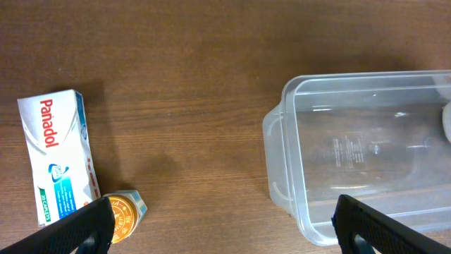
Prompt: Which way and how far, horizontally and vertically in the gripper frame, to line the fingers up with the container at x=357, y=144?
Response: right 17.0 centimetres, down 7.7 centimetres

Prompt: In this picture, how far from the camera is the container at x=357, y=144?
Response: about 29.4 centimetres

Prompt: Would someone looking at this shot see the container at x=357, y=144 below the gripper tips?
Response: no

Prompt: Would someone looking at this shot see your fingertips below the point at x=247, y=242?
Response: no

